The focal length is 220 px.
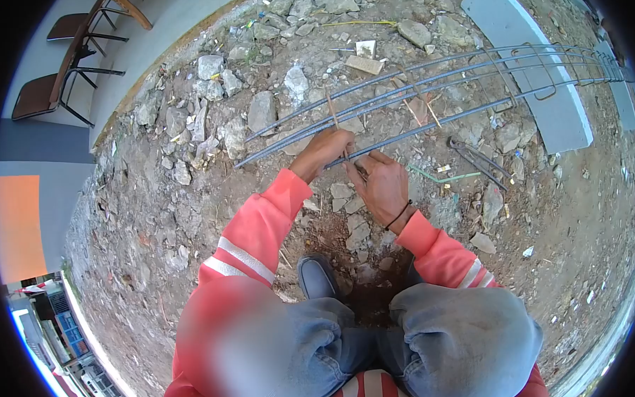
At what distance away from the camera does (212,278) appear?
0.256 metres

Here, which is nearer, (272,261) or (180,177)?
(272,261)

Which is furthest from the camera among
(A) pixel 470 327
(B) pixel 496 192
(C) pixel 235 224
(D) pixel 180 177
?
(D) pixel 180 177

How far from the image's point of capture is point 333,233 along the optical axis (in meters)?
0.554

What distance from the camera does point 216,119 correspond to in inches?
25.50

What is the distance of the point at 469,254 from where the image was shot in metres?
0.296

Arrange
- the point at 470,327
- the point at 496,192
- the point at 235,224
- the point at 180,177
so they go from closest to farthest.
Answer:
the point at 470,327
the point at 235,224
the point at 496,192
the point at 180,177

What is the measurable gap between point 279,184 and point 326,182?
0.242 m

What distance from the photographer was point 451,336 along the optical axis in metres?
0.113

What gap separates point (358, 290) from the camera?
0.556m

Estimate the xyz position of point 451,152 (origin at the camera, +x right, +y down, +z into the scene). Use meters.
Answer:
(0.355, -0.121, 0.486)

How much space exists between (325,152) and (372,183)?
0.088 m

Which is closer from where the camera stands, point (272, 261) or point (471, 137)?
point (272, 261)

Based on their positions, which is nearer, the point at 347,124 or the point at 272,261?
the point at 272,261

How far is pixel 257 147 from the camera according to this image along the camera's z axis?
60.5 centimetres

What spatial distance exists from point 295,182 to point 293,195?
0.020m

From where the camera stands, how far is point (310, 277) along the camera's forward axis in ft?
1.735

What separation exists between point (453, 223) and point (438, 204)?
7.6cm

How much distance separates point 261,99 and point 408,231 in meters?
0.509

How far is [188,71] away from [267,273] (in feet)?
2.942

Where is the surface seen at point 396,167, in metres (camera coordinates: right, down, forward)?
(0.123, -0.050, 0.323)

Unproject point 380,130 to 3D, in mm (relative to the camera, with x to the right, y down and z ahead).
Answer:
(159, -174, 517)

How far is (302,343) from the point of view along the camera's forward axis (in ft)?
0.514
